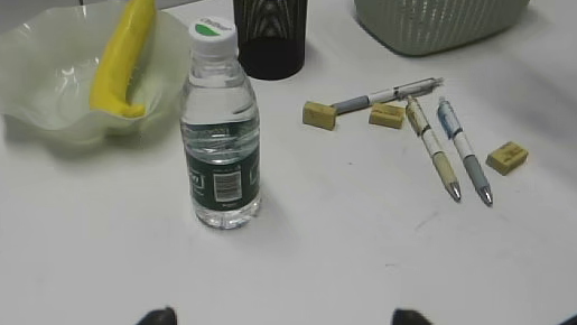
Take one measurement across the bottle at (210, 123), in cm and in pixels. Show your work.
Real size ≈ 5.6 cm
Edge pixels: (180, 123), (259, 123)
Apparent size = 259 - 180 = 79 px
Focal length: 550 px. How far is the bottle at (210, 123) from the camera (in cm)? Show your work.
Distance = focal length × real size / apparent size = 550 × 5.6 / 79 = 39.0 cm
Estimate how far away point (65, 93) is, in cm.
59.4
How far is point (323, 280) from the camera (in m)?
0.421
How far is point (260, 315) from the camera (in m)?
0.402
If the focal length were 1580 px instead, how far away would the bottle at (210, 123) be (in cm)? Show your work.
Distance = focal length × real size / apparent size = 1580 × 5.6 / 79 = 112.0 cm
